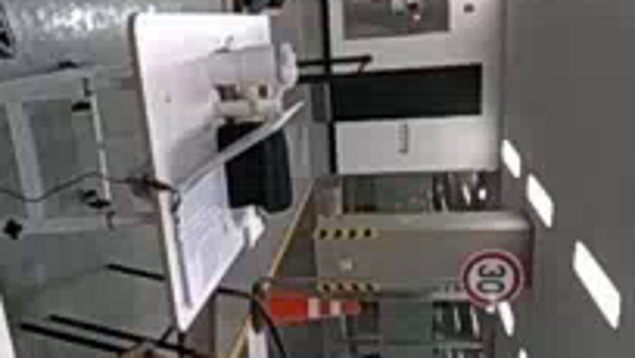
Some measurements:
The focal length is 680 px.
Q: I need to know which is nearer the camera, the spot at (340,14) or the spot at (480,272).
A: The spot at (480,272)
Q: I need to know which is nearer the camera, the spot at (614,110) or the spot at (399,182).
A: The spot at (614,110)
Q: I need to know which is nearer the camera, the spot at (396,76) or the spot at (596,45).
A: The spot at (596,45)
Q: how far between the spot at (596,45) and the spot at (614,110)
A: 0.74 m
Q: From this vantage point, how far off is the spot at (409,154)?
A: 10.25 m
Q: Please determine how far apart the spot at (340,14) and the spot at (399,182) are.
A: 2.66 m
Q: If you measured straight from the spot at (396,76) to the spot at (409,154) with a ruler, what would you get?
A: 1.19 m
